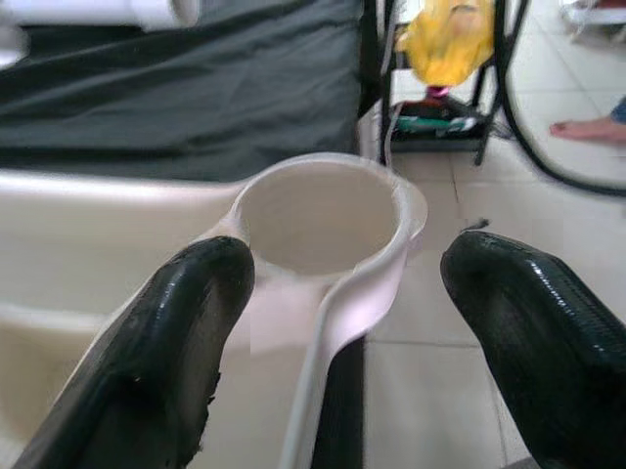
<question>What's the camera depth reading for the yellow bag near (451, 34)?
1. 153 cm
2. 88 cm</question>
<answer>2</answer>
<question>Check the photo: how much farther is the surface at (61, 89) than the surface at (467, 241)?
1. 36 cm
2. 19 cm
3. 11 cm</question>
<answer>2</answer>
<question>From where the camera sits, does the surface at (153, 85) lie nearer than the surface at (524, 302)?
1. Yes
2. No</question>
<answer>2</answer>
<question>Measure the straight-line distance from the yellow bag near (451, 34) to the surface at (467, 241).
1. 155 cm
2. 57 cm
3. 94 cm
4. 255 cm</question>
<answer>3</answer>
<question>What's the distance between the surface at (216, 77) and the surface at (208, 279)?
1. 11 cm
2. 16 cm
3. 7 cm
4. 25 cm</question>
<answer>4</answer>
